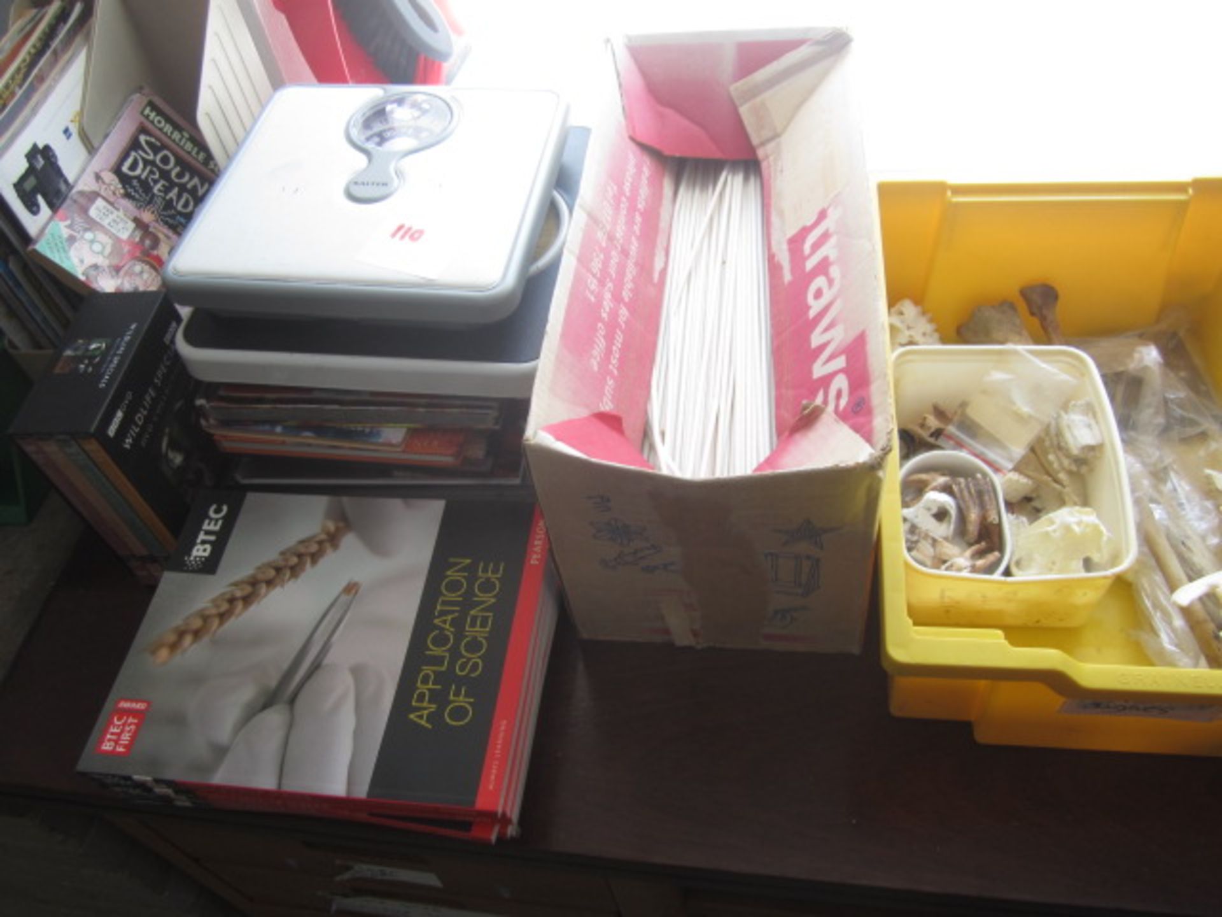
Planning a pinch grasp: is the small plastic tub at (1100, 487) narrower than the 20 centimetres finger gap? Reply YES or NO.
YES
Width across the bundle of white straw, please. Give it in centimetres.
~7.4 centimetres
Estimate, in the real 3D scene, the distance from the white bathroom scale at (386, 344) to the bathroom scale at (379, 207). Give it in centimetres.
~9.4 centimetres
